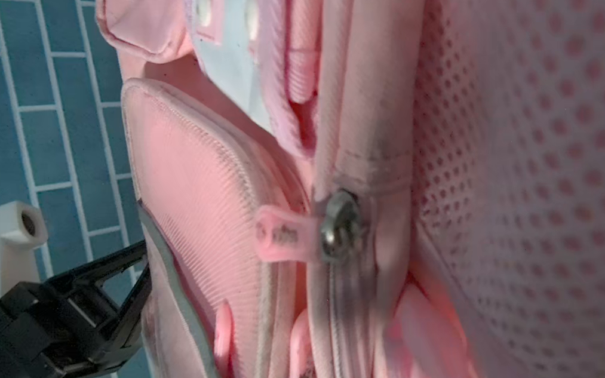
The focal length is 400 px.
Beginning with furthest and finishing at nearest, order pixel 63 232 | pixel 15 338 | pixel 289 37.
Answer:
pixel 63 232 → pixel 15 338 → pixel 289 37

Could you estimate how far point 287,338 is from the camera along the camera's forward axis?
0.123 metres

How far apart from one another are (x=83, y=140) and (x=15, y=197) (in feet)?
0.311

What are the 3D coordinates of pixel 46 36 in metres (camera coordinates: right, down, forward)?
(-0.313, -0.183, 0.595)

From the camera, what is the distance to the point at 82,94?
0.608 m

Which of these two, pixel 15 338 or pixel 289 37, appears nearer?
pixel 289 37

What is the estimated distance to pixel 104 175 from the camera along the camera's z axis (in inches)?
24.15

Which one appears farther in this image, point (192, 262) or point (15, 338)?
point (15, 338)

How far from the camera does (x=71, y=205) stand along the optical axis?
0.597m

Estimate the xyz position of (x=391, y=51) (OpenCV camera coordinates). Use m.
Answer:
(0.016, -0.023, 0.068)

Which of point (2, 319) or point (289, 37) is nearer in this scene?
point (289, 37)

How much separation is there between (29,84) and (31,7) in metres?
0.092

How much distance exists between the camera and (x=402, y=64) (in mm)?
69

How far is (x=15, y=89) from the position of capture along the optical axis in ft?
1.907

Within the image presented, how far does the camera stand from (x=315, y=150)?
92mm

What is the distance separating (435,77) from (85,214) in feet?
2.000

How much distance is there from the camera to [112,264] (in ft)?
1.107

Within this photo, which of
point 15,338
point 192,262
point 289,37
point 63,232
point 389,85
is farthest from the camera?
point 63,232

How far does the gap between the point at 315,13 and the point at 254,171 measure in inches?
2.29

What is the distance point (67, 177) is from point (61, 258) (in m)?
0.095

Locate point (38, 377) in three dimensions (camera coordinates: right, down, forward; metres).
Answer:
(-0.152, 0.105, 0.288)

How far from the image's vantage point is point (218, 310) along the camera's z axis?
0.166m
